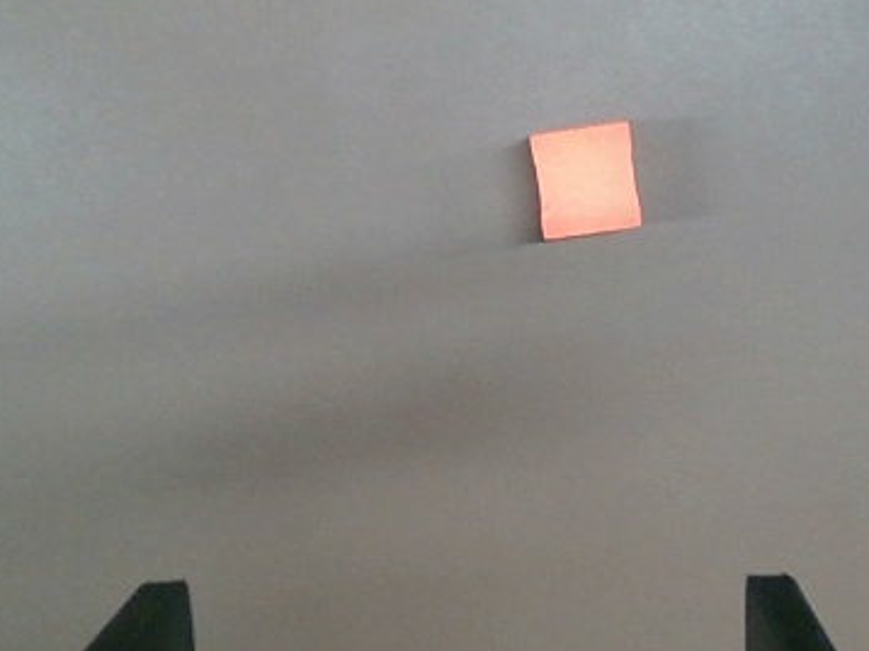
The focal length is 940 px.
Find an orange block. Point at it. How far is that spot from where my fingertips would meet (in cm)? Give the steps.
Where the fingertips would meet: pixel (471, 591), depth ≈ 16.4 cm
Orange block: pixel (588, 195), depth ≈ 57.1 cm
Ahead = object depth - fingertip depth = 57.1 - 16.4 = 40.7 cm
Right of the fingertips ≈ 4.4 cm
Down from the fingertips ≈ -9.2 cm
Distance = sqrt(ahead^2 + right^2 + down^2) = sqrt(40.7^2 + 4.4^2 + (-9.2)^2) = 42.0 cm
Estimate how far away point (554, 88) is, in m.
0.61
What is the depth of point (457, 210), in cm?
62.9
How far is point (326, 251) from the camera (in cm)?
63.6
